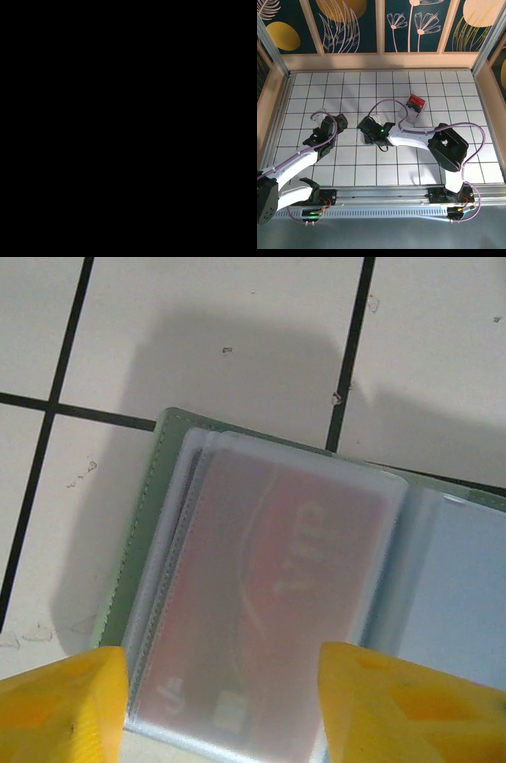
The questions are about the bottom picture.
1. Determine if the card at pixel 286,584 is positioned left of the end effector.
no
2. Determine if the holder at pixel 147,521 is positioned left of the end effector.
yes
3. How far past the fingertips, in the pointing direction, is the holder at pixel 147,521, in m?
roughly 0.059 meters
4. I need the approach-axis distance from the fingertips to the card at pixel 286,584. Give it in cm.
roughly 3.5 centimeters
